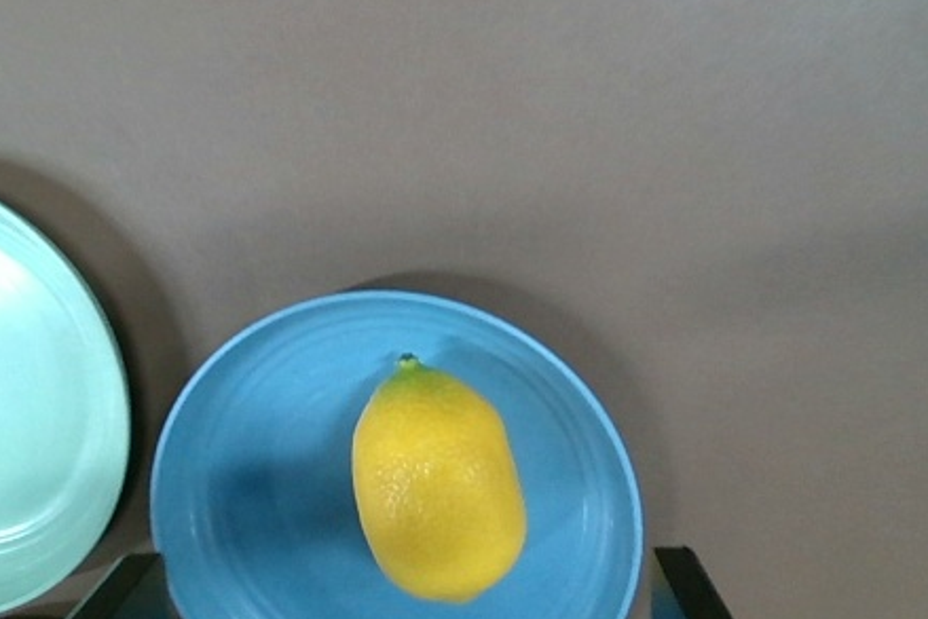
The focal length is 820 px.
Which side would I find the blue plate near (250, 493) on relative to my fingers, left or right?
left
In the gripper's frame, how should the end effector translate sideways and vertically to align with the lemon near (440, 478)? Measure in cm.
0.3 centimeters right and 2.5 centimeters down
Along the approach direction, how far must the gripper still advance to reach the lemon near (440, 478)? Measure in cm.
approximately 10.7 centimeters
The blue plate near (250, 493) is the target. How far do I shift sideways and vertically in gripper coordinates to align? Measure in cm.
7.6 centimeters left and 5.4 centimeters down
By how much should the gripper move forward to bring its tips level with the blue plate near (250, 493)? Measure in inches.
approximately 6.5 inches
